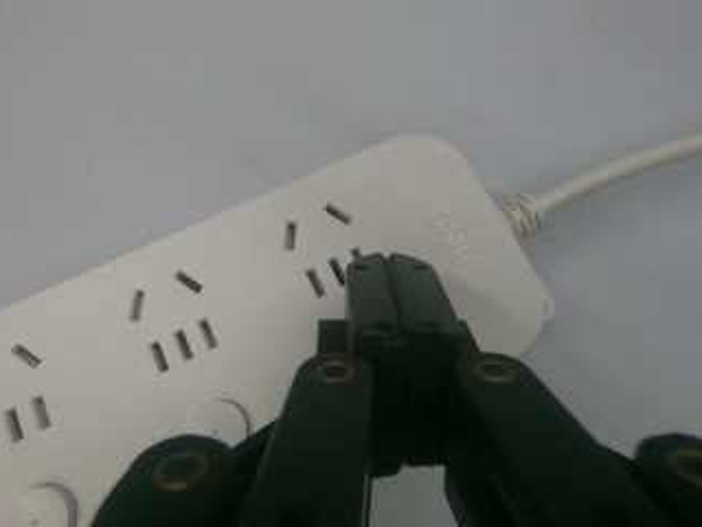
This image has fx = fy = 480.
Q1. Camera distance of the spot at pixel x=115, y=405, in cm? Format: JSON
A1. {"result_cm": 11.0}

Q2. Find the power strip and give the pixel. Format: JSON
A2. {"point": [145, 330]}

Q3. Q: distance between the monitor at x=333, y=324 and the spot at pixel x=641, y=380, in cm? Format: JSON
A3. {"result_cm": null}

